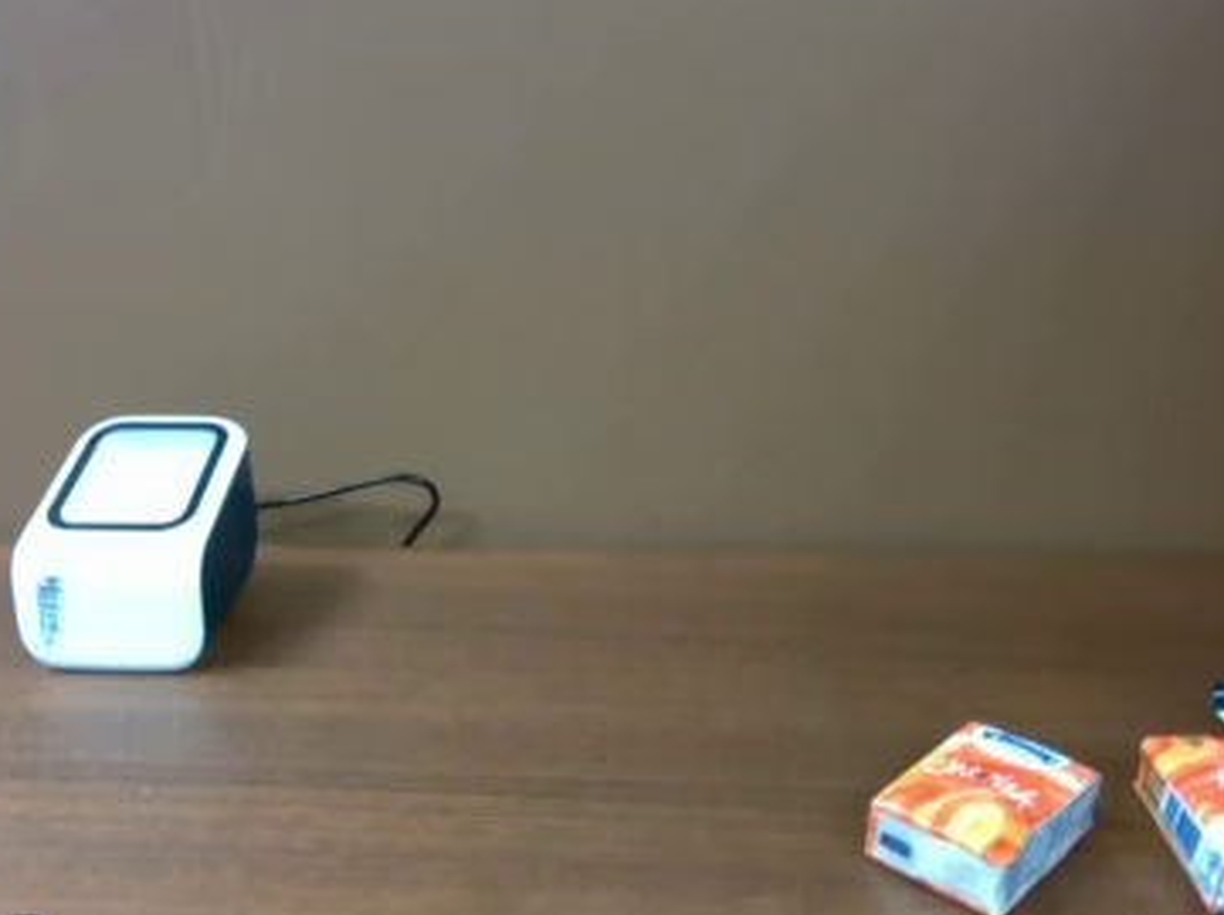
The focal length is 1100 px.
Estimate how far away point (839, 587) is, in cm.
59.0
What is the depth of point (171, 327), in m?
0.603
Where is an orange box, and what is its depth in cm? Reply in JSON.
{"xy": [981, 815], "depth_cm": 36.7}
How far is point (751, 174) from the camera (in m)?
0.559
